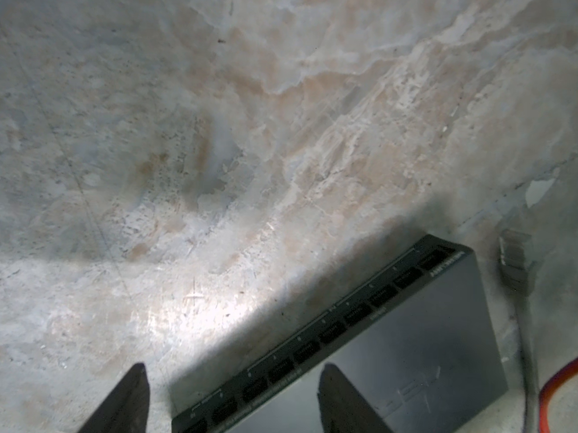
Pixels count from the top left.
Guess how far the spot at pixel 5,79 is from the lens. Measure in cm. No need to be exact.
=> It's roughly 8 cm from the lens.
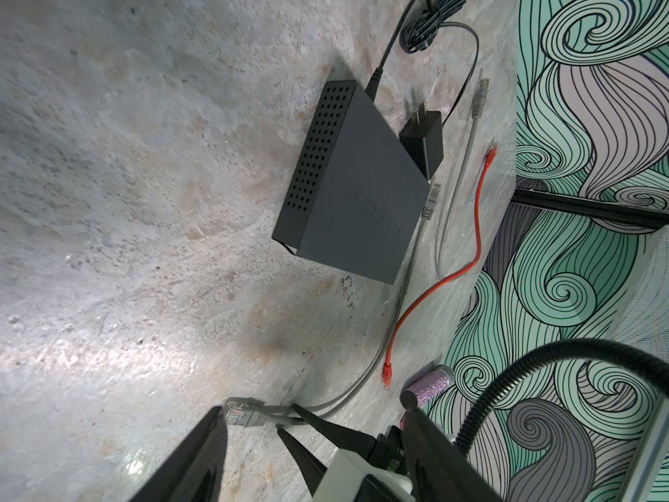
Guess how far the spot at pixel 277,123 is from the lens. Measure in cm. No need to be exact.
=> It's roughly 16 cm from the lens.
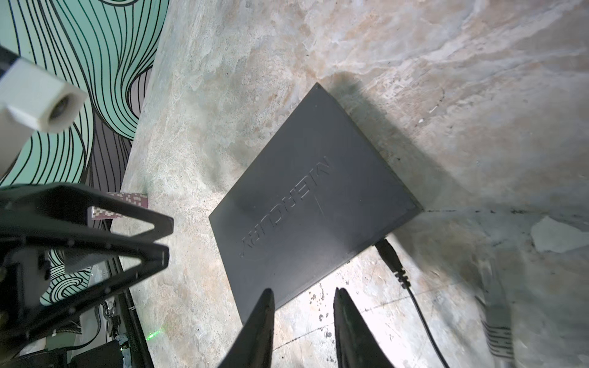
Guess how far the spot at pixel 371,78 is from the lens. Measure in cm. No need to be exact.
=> It's roughly 15 cm from the lens.
